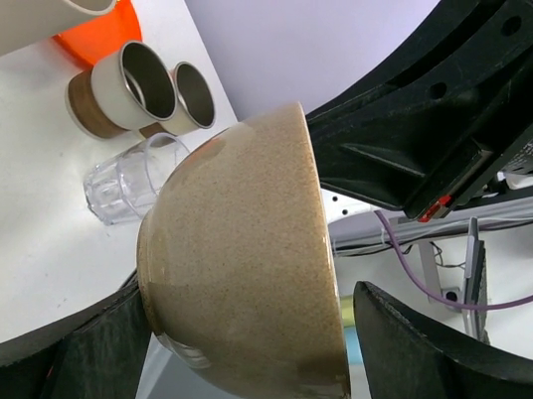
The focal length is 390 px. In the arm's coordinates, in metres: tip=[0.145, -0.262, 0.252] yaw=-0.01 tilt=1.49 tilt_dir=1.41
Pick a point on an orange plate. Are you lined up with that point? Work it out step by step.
Orange plate: pixel (96, 39)
Going straight down, the gripper lands: left of the image
Gap right in the image ≈ 0.020 m
Gap up in the image ≈ 0.344 m
Image right, in the arm's axes = (cos(yaw), sin(yaw)) = (cos(-0.01), sin(-0.01)) = (1.000, -0.010)
Image up, in the arm's axes = (-sin(yaw), cos(yaw)) = (0.010, 1.000)
Move = gap right · image right + gap up · image up = 0.020 · (1.000, -0.010) + 0.344 · (0.010, 1.000) = (0.023, 0.344) m
Goal = tip + move = (0.145, -0.262) + (0.023, 0.344) = (0.168, 0.082) m
Distance to move = √(0.023² + 0.344²) = 0.345 m
Lined up (within 0.02 m)? 0.345 ≥ 0.02, so no
